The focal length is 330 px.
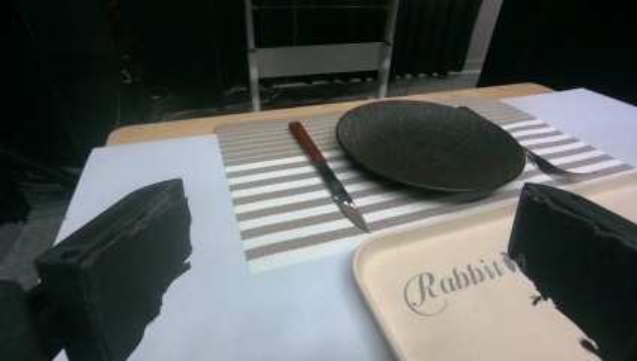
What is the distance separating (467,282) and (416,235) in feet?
0.167

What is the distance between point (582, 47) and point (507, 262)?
125.9cm

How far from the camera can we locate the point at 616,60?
0.977 m

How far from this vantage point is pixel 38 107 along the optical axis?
113.0cm

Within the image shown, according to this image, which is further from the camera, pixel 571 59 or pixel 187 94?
pixel 187 94

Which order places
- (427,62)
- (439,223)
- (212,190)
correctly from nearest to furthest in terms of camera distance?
(439,223) < (212,190) < (427,62)

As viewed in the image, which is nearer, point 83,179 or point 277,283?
point 277,283

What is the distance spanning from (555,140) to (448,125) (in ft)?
0.478

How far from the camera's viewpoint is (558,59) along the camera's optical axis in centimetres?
121.9

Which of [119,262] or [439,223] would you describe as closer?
[119,262]

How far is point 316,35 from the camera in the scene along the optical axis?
1.938m

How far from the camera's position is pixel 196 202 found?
0.304 meters

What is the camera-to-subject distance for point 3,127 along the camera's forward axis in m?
1.118

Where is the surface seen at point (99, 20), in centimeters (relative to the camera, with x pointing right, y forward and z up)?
(-77.7, 115.0, 57.1)

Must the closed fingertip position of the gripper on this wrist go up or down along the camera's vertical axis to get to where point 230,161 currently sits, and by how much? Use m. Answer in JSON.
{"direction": "up", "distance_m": 0.029}

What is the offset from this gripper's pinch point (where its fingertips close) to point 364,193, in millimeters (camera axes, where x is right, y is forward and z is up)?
(35, 208, -5)

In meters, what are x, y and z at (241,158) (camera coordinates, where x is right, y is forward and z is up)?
(-0.087, 0.367, 0.025)

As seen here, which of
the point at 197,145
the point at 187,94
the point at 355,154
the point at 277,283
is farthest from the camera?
the point at 187,94

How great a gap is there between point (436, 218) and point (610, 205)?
0.180 meters

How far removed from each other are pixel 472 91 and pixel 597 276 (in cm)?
65.6

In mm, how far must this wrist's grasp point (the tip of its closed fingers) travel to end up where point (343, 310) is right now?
131

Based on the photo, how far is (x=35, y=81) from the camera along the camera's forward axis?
109.0 cm

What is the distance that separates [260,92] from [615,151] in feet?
6.276

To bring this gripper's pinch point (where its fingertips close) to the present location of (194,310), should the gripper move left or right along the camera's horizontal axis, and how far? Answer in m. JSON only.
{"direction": "left", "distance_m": 0.092}

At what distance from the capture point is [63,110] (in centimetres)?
117.8

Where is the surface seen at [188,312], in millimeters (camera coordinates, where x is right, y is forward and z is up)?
(-85, 213, -86)

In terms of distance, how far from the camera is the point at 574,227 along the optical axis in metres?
0.067
